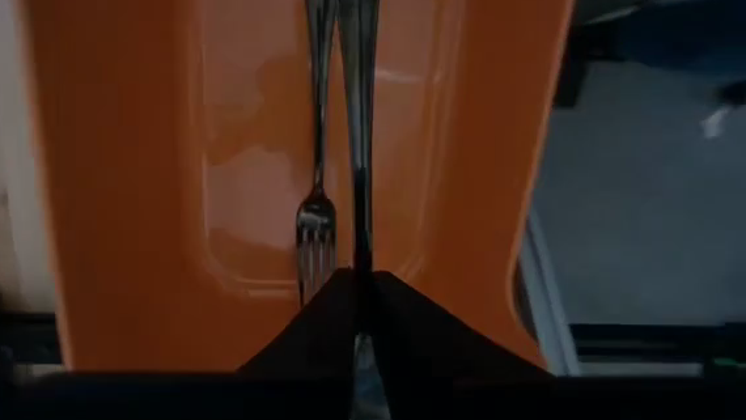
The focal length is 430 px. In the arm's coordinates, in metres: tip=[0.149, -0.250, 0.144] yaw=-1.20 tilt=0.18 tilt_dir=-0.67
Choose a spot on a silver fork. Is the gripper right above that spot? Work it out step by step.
Silver fork: pixel (317, 210)
Going straight down, the gripper lands at: (308, 186)
Gap right in the picture ≈ 0.004 m
Gap up in the picture ≈ -0.014 m
Picture right, in the arm's axes = (cos(yaw), sin(yaw)) = (cos(-1.20), sin(-1.20)) = (0.362, -0.932)
Picture up, in the arm's axes = (-sin(yaw), cos(yaw)) = (0.932, 0.362)
Move = gap right × picture right + gap up × picture up = 0.004 × (0.362, -0.932) + (-0.014) × (0.932, 0.362) = (-0.012, -0.009) m
New position = tip + move = (0.149, -0.250) + (-0.012, -0.009) = (0.137, -0.259) m
Distance to move = √((-0.012)² + (-0.009)²) = 0.015 m
Lined up (within 0.02 m)? 0.015 < 0.02, so yes
